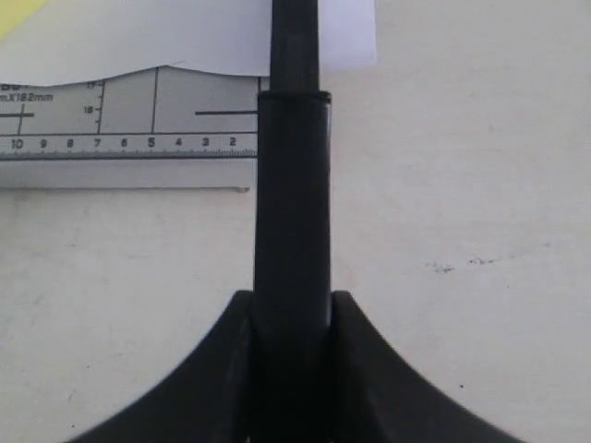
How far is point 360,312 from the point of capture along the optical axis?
0.097m

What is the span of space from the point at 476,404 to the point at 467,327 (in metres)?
0.029

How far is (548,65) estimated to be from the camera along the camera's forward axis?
21.5cm

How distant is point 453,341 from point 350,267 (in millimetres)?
51

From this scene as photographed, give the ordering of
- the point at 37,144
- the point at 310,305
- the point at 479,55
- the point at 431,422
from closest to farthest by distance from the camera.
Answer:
the point at 431,422 < the point at 310,305 < the point at 37,144 < the point at 479,55

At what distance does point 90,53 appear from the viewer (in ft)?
0.586

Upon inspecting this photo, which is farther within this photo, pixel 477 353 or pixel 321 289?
pixel 477 353

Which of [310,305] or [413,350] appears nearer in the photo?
[310,305]

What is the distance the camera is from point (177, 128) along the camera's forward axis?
0.173m

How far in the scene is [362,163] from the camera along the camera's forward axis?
0.677 ft

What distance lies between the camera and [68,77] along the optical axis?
6.96 inches

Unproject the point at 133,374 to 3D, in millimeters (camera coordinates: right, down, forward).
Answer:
(-64, 73, 188)

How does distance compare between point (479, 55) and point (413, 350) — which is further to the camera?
point (479, 55)

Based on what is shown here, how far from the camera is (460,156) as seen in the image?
0.206 meters

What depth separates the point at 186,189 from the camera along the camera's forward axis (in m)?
0.206

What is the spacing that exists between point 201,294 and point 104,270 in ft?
0.143

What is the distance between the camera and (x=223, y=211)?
0.203 m

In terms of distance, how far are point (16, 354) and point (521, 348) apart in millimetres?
207

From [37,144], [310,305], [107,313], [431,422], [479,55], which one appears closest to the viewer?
[431,422]

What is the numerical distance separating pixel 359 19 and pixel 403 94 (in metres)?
0.047

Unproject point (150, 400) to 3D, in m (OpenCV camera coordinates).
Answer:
(-0.021, 0.030, 0.068)

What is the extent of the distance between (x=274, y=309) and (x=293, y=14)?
0.068 metres

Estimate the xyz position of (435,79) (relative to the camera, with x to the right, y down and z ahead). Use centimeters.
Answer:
(6.8, -5.5, 21.5)
